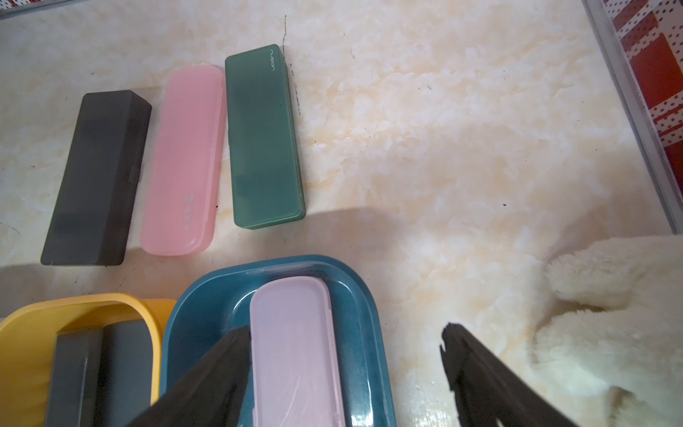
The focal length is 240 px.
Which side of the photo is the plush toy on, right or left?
Right
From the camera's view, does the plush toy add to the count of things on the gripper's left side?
No
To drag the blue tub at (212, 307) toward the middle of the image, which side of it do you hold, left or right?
Right
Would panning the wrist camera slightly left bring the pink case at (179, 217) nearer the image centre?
Yes
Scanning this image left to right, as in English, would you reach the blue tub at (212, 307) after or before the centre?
Before
